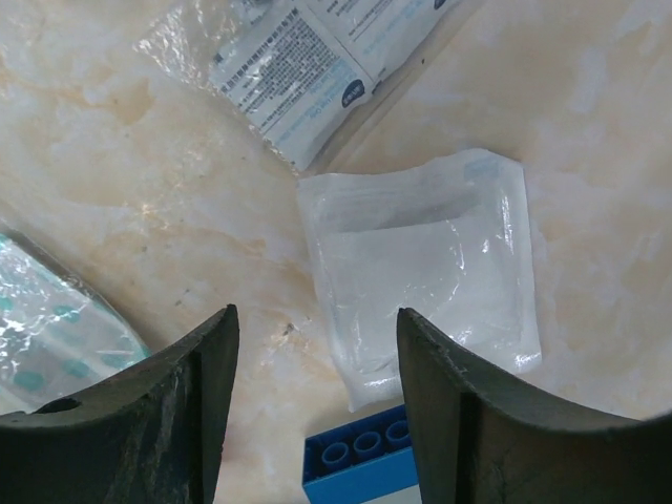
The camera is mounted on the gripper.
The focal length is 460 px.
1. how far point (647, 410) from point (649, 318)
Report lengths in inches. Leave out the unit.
2.0
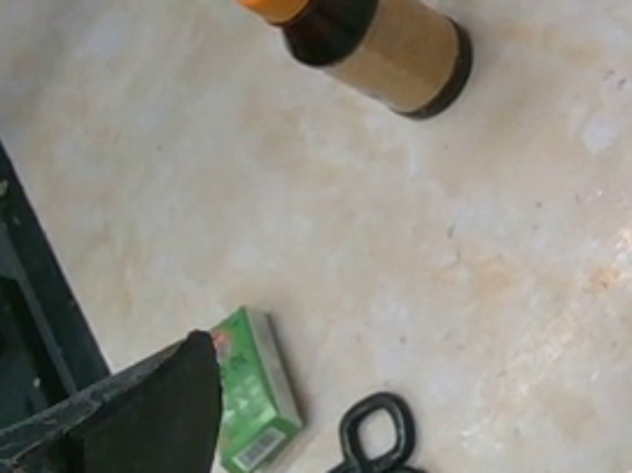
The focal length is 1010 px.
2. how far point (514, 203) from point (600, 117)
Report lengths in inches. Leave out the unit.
1.8
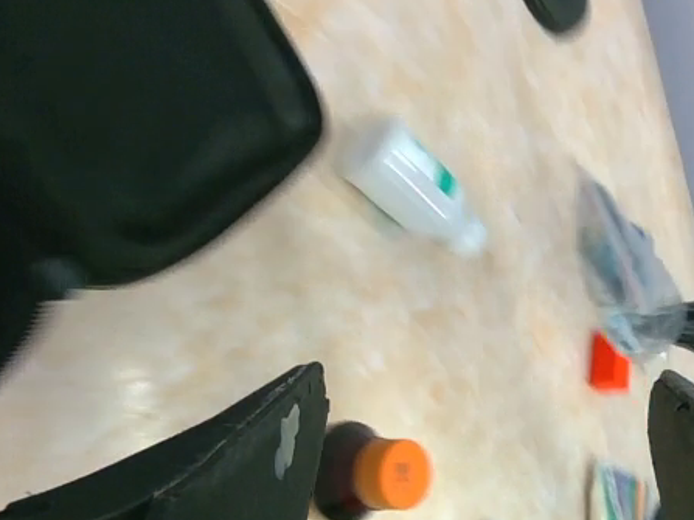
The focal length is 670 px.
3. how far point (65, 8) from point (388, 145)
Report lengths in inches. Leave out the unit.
6.9
